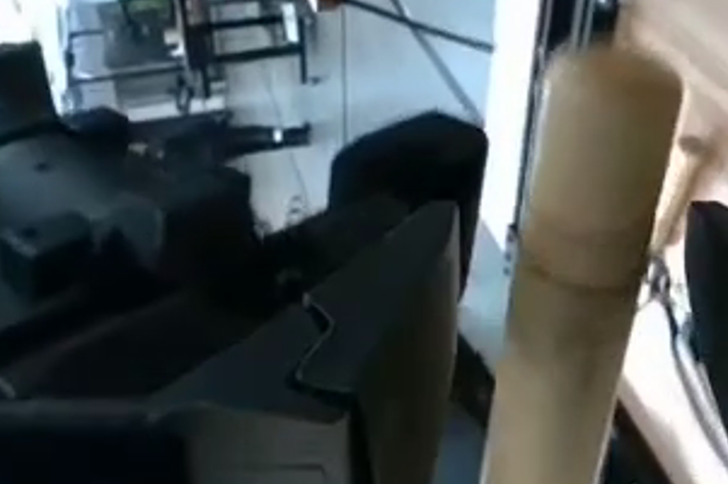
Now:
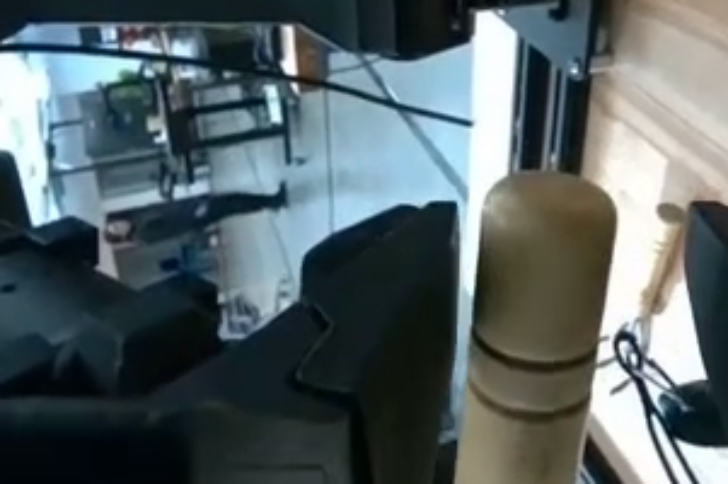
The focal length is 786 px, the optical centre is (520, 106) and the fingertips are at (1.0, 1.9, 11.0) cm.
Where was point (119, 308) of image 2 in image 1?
[157, 186]
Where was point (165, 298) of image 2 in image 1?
[201, 177]
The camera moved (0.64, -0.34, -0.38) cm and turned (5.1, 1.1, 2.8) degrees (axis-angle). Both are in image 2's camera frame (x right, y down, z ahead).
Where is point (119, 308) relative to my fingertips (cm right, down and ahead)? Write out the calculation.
Same point in image 1: (157, 186)
Lens distortion: too large to triangulate
Depth ≈ 16.7 cm
Right of the camera = (x − centre x) × depth ÷ focal length = (119 − 520) × 16.7 ÷ 786 = -8.5 cm
Down from the camera = (y − centre y) × depth ÷ focal length = (308 − 106) × 16.7 ÷ 786 = 4.3 cm
From the fingertips = (right, down, depth) − fingertips = (-8.5, 4.3, 16.7) − (1.0, 1.9, 11.0) = (-9.5, 2.4, 5.7) cm
Between the fingers? no
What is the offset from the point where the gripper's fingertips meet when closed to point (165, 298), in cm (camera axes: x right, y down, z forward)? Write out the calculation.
Same point in image 1: (201, 177)
Lens distortion: too large to triangulate
Depth ≈ 17.2 cm
Right of the camera = (x − centre x) × depth ÷ focal length = (165 − 520) × 17.2 ÷ 786 = -7.8 cm
Down from the camera = (y − centre y) × depth ÷ focal length = (298 − 106) × 17.2 ÷ 786 = 4.2 cm
From the fingertips = (right, down, depth) − fingertips = (-7.8, 4.2, 17.2) − (1.0, 1.9, 11.0) = (-8.8, 2.3, 6.2) cm
Between the fingers? no
